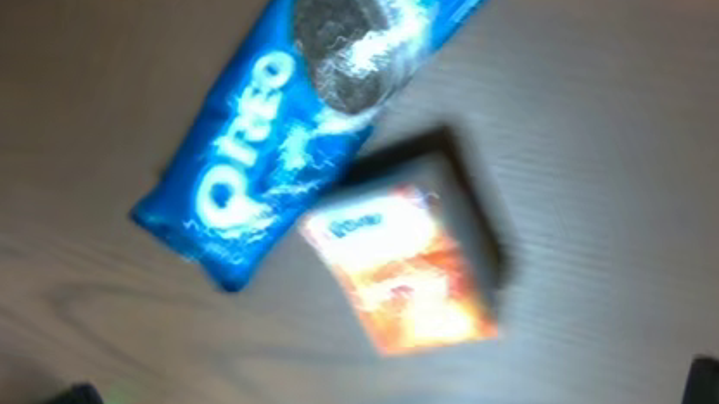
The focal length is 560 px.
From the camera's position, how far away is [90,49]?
248 mm

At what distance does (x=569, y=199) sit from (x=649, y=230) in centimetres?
3.1

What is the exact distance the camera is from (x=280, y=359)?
30.5cm

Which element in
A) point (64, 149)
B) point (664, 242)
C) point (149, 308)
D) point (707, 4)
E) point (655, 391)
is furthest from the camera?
point (149, 308)

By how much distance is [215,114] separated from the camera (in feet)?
0.737

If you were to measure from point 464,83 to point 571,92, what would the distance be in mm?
37

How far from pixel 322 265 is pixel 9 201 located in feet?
0.616

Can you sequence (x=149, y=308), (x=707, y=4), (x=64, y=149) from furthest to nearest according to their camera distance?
(x=149, y=308) > (x=64, y=149) > (x=707, y=4)

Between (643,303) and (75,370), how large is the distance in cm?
35.4

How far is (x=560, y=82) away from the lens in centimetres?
18.7

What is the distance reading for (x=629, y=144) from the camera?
0.189 m

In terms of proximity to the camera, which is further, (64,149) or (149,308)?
(149,308)

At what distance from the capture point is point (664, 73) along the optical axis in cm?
17.5

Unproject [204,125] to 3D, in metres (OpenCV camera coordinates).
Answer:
(-0.062, -0.031, 0.229)

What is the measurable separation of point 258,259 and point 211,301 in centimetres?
6.0

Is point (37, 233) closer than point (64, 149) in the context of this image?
No

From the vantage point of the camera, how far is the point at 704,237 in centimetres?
19.5

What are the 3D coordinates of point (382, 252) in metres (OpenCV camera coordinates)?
(0.009, 0.019, 0.210)

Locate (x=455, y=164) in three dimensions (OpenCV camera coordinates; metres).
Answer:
(0.037, -0.014, 0.215)

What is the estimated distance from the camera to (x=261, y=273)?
27.8 cm

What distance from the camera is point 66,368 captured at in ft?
1.261

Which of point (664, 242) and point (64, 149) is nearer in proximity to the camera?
point (664, 242)

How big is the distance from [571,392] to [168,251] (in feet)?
0.687
